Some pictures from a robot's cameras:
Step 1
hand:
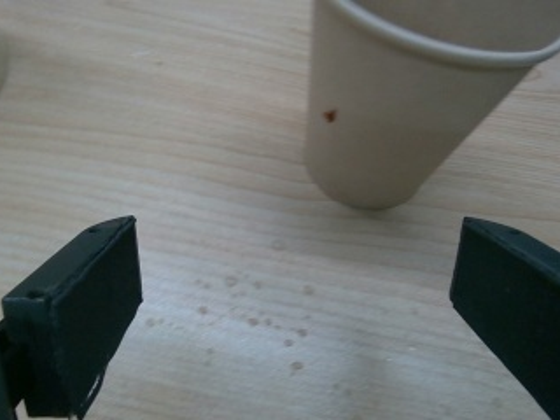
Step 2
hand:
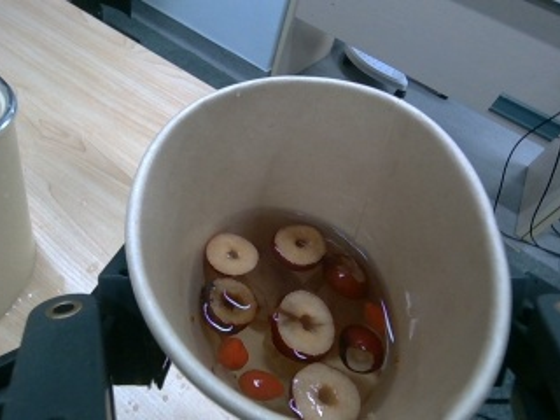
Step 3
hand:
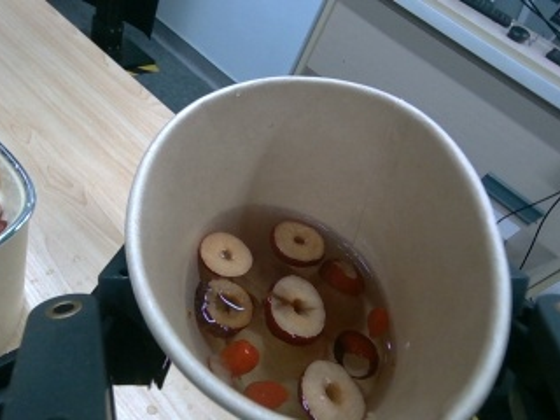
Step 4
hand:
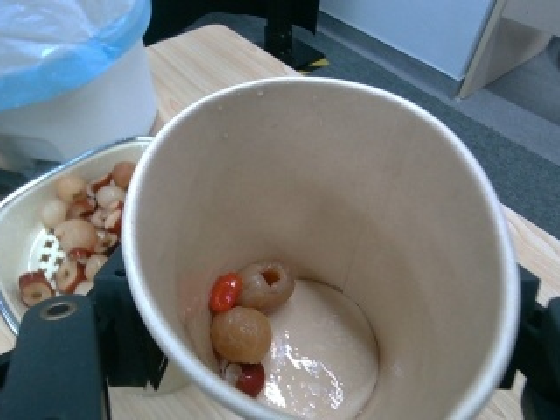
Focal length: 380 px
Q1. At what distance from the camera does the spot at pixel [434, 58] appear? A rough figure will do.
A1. about 151 cm

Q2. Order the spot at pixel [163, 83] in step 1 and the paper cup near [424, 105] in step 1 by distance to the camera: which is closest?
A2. the paper cup near [424, 105] in step 1

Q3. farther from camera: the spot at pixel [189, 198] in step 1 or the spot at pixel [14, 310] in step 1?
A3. the spot at pixel [189, 198] in step 1

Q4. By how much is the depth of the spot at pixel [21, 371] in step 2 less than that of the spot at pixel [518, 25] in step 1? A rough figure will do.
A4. 7 cm

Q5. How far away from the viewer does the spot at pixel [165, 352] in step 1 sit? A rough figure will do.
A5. about 13 cm

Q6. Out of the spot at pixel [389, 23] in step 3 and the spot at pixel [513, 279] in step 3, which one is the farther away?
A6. the spot at pixel [389, 23] in step 3

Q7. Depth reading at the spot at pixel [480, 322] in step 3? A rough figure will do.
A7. about 7 cm

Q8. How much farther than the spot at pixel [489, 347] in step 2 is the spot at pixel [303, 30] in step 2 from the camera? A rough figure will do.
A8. about 152 cm

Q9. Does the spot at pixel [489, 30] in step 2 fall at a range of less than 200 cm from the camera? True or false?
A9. true

